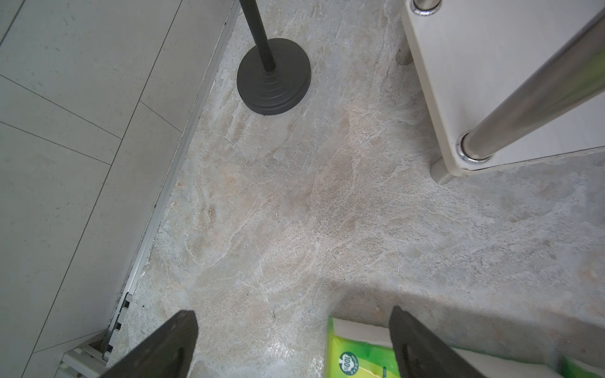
To bring the fingertips to the black stand located at 274,72, the gripper must move 1.1 inches to the left, 3.9 inches up and 11.0 inches forward.
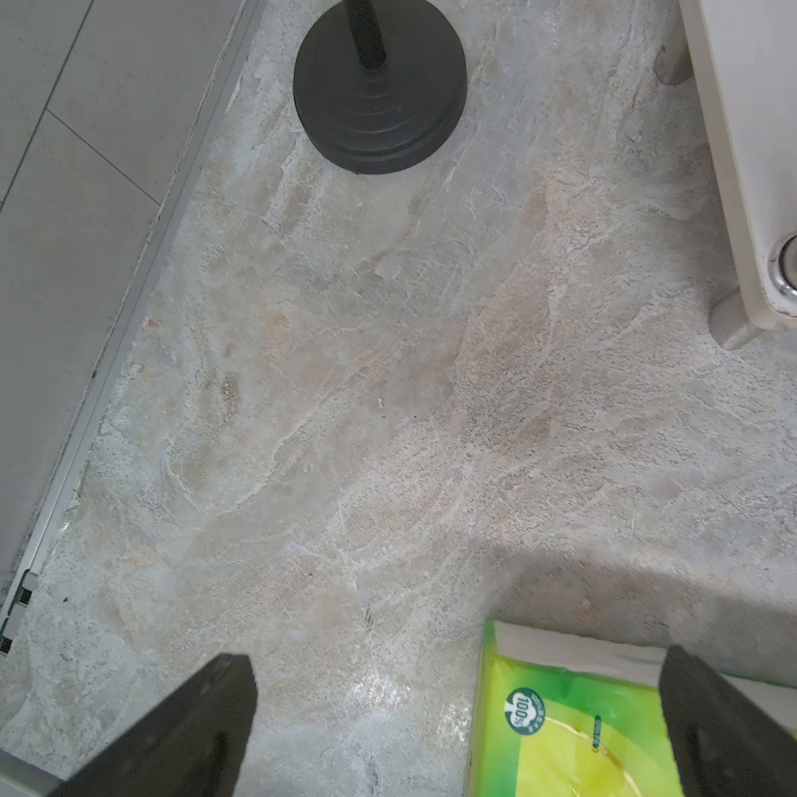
To bring the fingertips to the black stand located at 381,70, the gripper must move 1.9 inches to the left, 5.6 inches up and 10.6 inches forward.
